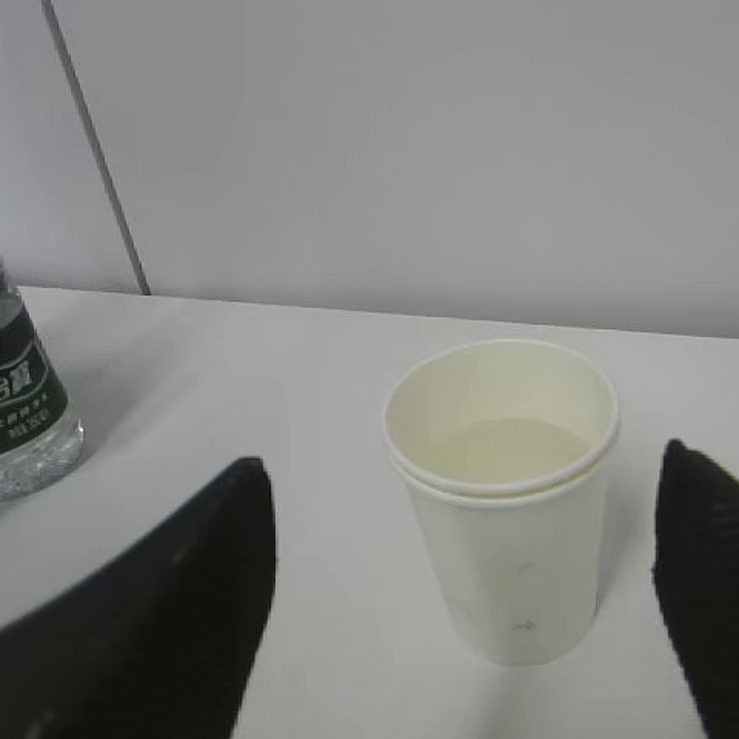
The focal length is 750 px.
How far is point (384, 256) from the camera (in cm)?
46.9
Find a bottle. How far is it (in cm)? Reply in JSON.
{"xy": [28, 427], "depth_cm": 35.0}
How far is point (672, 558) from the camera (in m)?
0.113
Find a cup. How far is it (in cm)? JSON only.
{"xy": [501, 427], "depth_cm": 27.6}
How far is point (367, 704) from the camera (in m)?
0.248
